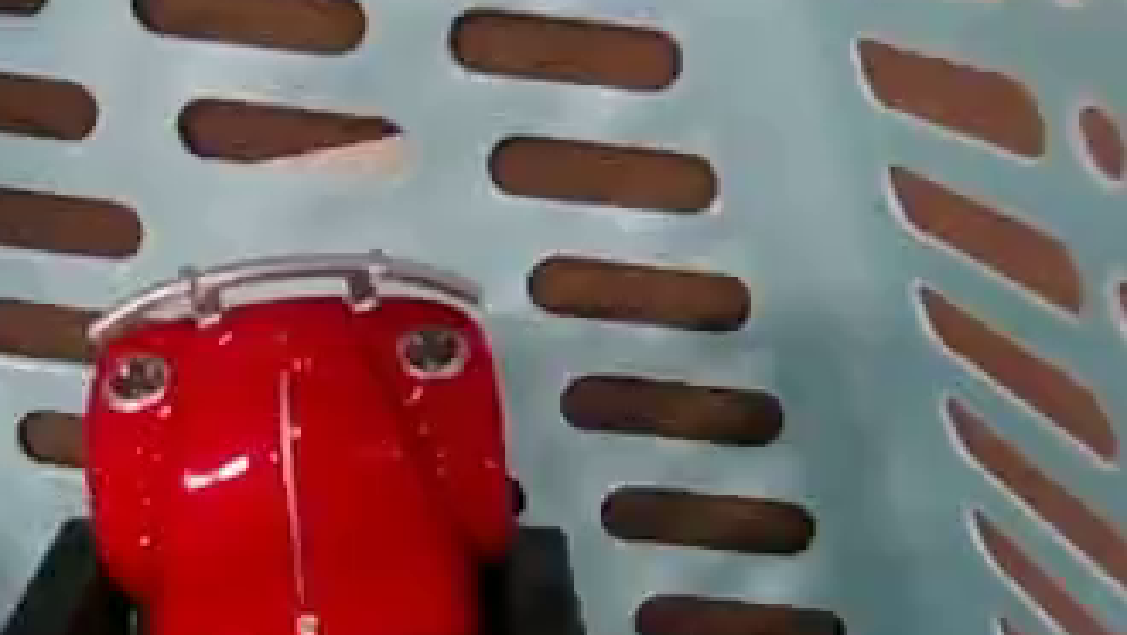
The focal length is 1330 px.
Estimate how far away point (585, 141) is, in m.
0.22
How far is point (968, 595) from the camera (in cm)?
22.4
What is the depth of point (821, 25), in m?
0.21
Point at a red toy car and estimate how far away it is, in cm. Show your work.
Location: (295, 445)
Opposite edges: (138, 607), (479, 607)
Size in pixels = 479 - 138 = 341 px
Real size ≈ 3.3 cm
Distance = focal length * real size / size in pixels = 1330 * 3.3 / 341 = 12.9 cm
